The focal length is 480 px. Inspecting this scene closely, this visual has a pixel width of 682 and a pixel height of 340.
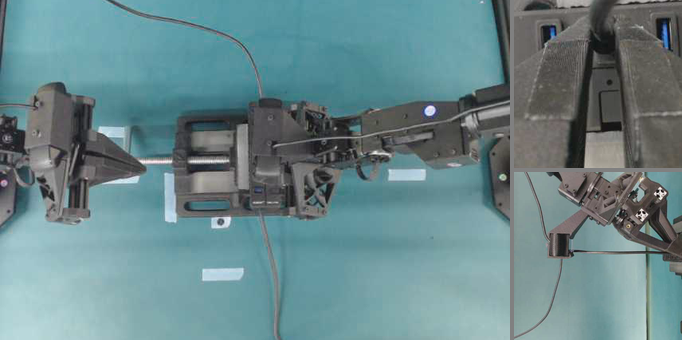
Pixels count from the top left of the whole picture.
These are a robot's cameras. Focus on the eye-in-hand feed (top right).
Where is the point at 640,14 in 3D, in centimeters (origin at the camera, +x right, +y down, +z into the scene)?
(1.6, -2.5, 17.4)

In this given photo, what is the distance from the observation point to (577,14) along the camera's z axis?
17.4 centimetres

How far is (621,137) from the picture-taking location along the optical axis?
0.576 feet

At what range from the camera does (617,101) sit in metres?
0.176

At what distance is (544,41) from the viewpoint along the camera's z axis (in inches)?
7.01

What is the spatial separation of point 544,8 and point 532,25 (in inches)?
1.74

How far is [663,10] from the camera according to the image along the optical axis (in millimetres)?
174

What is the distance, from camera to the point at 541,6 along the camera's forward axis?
8.58 inches

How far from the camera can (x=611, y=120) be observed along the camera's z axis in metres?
0.176

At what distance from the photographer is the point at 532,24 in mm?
175

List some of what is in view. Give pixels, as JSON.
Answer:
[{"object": "USB", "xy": [606, 38]}]

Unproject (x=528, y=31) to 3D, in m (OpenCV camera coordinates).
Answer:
(-0.025, -0.019, 0.175)

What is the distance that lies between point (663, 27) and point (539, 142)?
0.330 feet
